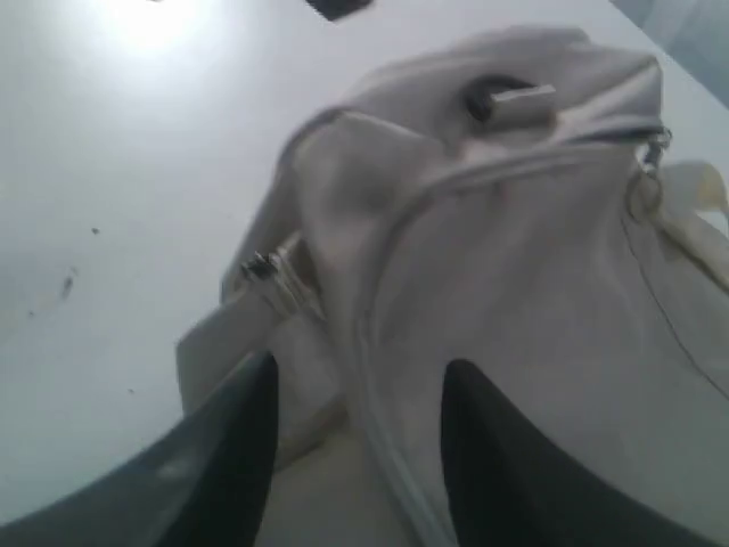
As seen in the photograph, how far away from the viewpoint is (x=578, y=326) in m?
0.306

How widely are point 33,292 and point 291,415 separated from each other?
23.9cm

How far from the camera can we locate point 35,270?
1.235 ft

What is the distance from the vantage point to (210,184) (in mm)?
443

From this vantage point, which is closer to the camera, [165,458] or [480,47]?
[165,458]

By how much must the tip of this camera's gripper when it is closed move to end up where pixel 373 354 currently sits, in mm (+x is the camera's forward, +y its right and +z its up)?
(91, 4, -8)

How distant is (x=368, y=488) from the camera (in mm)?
220

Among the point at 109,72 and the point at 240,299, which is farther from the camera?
the point at 109,72

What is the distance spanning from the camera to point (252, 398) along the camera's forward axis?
0.310 feet

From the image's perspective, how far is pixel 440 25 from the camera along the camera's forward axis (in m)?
0.637

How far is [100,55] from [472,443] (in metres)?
0.541

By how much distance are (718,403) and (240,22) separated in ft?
1.738

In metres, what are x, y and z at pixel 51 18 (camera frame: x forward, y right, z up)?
(0.541, -0.298, 0.221)

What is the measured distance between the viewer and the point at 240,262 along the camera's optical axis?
243mm

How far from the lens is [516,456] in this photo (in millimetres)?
81

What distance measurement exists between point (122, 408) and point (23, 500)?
6.3 cm

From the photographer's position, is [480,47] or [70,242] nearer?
[480,47]

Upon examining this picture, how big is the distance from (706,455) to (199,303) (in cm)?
30.6

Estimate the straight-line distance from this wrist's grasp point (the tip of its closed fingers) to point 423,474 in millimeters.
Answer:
107

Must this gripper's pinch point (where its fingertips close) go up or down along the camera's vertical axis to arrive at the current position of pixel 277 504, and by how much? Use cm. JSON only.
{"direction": "down", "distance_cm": 7.6}

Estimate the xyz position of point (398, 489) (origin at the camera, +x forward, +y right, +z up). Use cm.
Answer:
(21.0, 1.3, -8.9)

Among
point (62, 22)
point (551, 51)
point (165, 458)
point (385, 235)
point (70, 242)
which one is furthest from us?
point (62, 22)

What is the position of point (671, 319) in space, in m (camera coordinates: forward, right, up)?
(0.330, 0.179, -0.041)

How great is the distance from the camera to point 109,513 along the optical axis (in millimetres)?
62

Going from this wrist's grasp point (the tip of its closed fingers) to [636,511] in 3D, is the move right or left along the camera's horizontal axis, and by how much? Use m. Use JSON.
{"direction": "right", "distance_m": 0.034}

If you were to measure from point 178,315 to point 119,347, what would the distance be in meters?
0.040

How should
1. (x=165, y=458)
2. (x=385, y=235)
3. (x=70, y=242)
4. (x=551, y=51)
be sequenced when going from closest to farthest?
(x=165, y=458) → (x=385, y=235) → (x=551, y=51) → (x=70, y=242)
